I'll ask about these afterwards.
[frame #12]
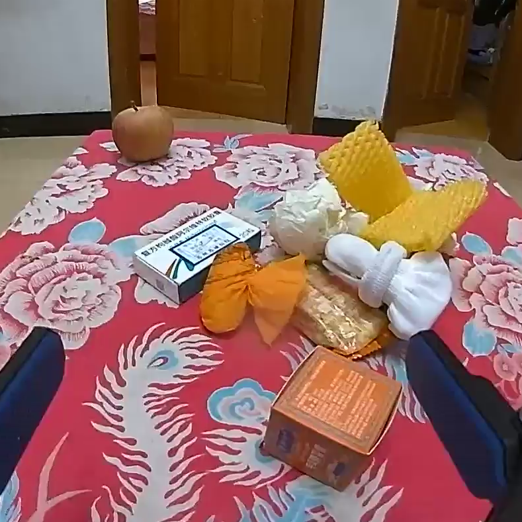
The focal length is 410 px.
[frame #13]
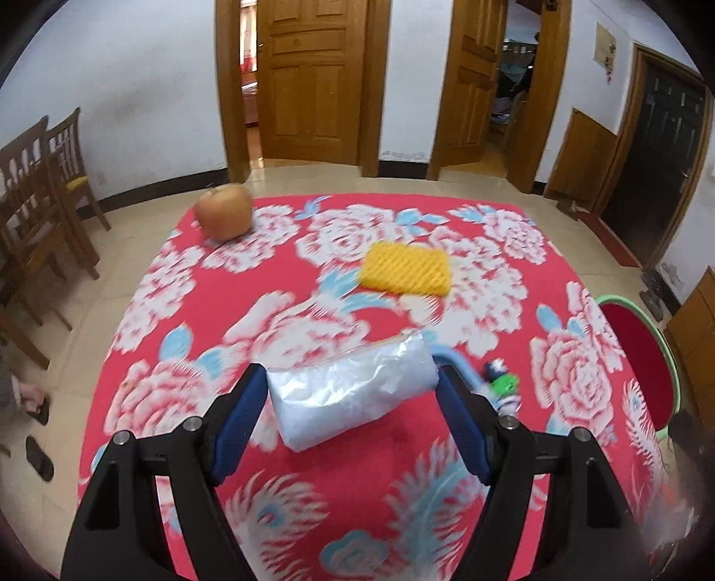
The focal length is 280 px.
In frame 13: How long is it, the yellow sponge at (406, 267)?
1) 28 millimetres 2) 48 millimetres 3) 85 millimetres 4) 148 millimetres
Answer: 3) 85 millimetres
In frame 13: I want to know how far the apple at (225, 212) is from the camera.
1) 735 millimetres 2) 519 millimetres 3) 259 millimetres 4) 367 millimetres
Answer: 3) 259 millimetres
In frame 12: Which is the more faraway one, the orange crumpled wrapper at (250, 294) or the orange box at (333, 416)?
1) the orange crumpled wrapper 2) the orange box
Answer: 1) the orange crumpled wrapper
